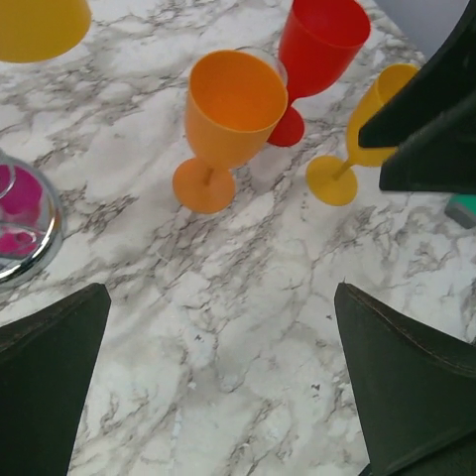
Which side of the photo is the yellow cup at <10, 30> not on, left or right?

right

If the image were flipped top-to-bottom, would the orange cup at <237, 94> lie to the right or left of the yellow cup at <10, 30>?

right

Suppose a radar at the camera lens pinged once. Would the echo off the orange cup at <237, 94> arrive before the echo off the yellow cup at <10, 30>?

no

